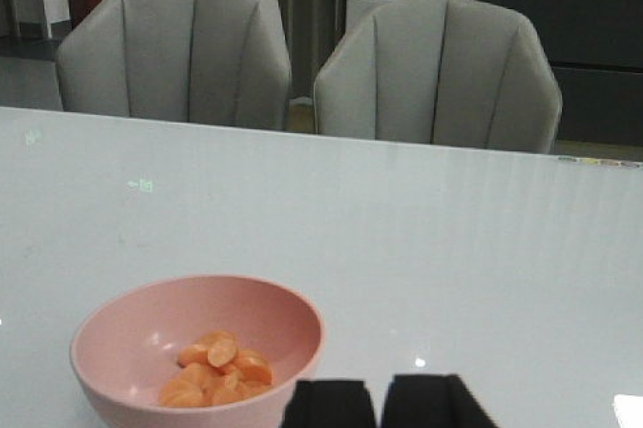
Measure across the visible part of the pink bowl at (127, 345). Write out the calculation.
Physical span ≈ 12.4 cm
Opposite edges: (72, 366), (315, 366)
Span in the image = 315 − 72 = 243 px
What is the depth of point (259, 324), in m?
0.408
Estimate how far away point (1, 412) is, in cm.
37.8
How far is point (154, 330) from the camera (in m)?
0.402
